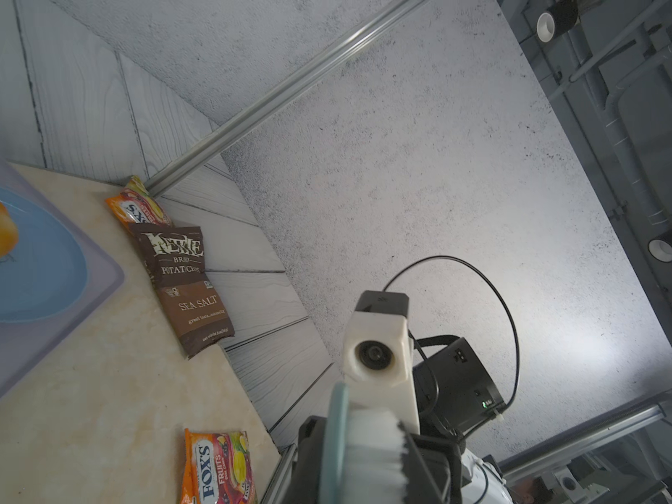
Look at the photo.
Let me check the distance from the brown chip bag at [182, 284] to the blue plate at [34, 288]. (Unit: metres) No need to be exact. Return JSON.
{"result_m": 0.22}
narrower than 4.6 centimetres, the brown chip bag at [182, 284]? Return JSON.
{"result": false}
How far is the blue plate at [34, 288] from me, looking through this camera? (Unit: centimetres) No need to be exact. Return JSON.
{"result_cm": 37}
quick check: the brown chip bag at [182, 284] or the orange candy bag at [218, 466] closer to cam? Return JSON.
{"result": "orange candy bag"}
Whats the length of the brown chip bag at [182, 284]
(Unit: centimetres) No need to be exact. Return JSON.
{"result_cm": 26}
